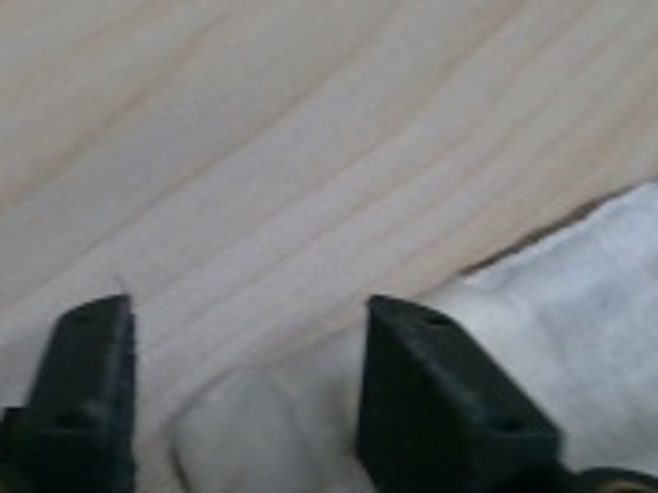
Q: I'd like the distance from the camera to pixel [644, 293].
A: 5.4 inches
Q: I'd like the distance from the camera to pixel [558, 98].
A: 6.1 inches
Q: I'd like the distance from the camera to pixel [476, 401].
A: 3.0 inches
Q: I'd like the distance from the camera to pixel [622, 352].
A: 5.2 inches
Q: I'd like the distance from the camera to pixel [611, 453].
A: 4.1 inches
Q: I'd like the distance from the camera to pixel [24, 46].
A: 5.3 inches
